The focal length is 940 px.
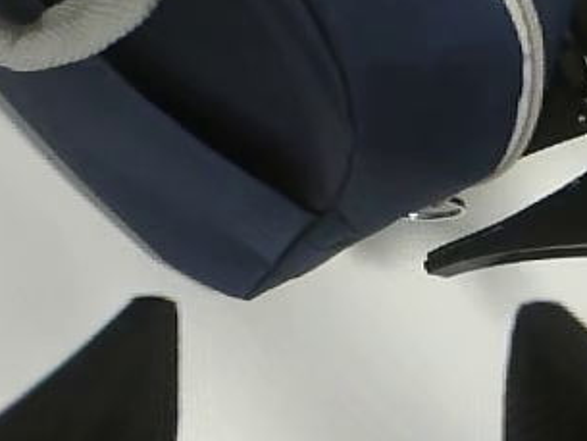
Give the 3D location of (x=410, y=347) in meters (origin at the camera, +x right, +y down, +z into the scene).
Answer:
(0.048, 0.052, 0.389)

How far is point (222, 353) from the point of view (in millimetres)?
374

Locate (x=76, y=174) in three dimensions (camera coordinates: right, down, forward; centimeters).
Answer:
(-7.8, -1.7, 34.3)

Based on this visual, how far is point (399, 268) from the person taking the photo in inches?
15.53

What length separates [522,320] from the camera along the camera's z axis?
4.47 inches

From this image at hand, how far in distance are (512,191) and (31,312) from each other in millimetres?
204

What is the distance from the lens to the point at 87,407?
8.9cm

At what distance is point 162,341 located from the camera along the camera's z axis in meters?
0.109

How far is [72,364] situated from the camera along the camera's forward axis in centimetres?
9.8

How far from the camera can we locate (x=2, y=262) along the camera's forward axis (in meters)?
0.364

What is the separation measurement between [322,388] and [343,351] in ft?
0.054

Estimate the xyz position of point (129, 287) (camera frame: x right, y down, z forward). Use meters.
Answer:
(-0.063, 0.026, 0.372)

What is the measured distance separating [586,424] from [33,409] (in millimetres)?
52

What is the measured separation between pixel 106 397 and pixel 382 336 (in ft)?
0.995

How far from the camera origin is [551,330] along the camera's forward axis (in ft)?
0.354

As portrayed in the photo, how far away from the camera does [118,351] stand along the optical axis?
0.328 feet
